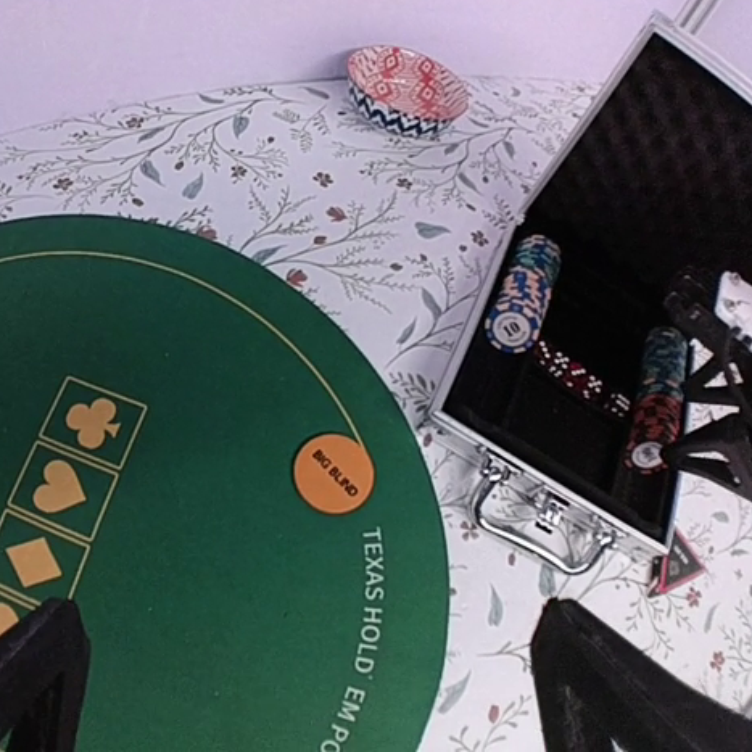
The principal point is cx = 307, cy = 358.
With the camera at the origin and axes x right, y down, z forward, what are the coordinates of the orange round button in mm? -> 15, 62, 324
